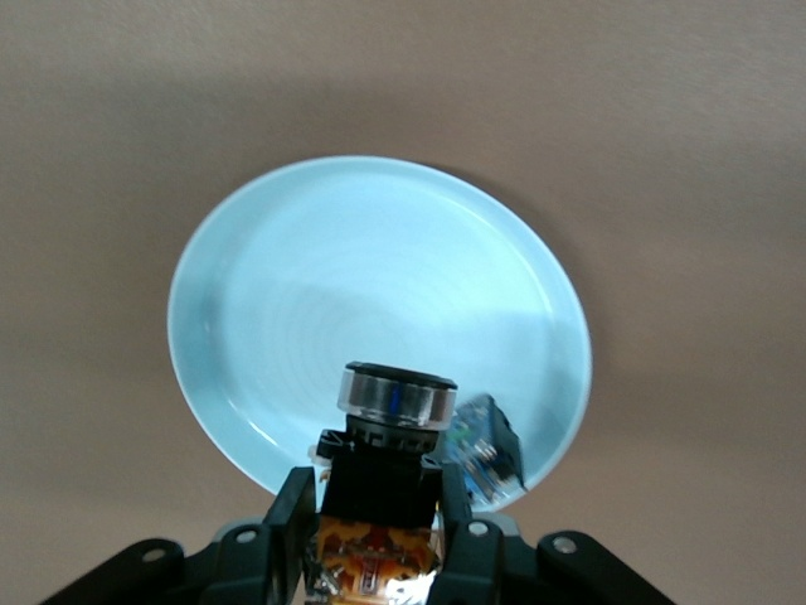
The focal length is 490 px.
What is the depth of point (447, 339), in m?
0.219
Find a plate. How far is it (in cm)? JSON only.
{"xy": [336, 261], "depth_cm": 21.0}
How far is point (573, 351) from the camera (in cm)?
20.2
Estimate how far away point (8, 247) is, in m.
0.234
